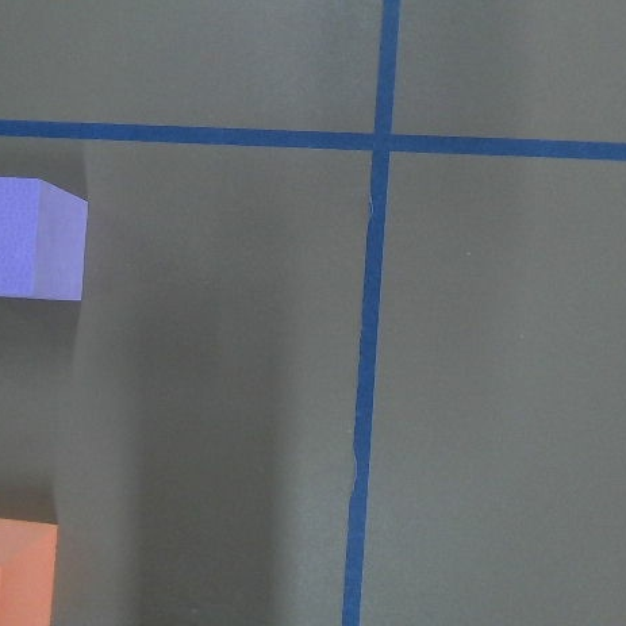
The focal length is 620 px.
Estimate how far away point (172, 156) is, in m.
0.376
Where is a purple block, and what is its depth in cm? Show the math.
Position in the image: (6, 237)
Edge pixels: (1, 295), (9, 178)
Size in pixels = sqrt((9 - 1)^2 + (295 - 178)^2) = 117 px
Real size ≈ 6.1 cm
Depth = focal length * real size / size in pixels = 620 * 6.1 / 117 = 32.3 cm
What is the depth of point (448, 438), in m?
0.358
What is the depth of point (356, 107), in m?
0.367
